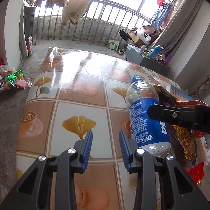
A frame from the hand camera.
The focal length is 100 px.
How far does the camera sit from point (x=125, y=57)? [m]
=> about 1.153 metres
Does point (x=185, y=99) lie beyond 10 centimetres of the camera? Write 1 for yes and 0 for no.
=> 1
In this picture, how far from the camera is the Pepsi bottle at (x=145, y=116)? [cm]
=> about 13.2 centimetres
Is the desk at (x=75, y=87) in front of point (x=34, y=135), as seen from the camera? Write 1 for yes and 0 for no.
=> 0
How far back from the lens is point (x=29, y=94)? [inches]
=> about 6.3 inches
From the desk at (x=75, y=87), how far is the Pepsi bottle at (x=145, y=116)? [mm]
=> about 149 millimetres
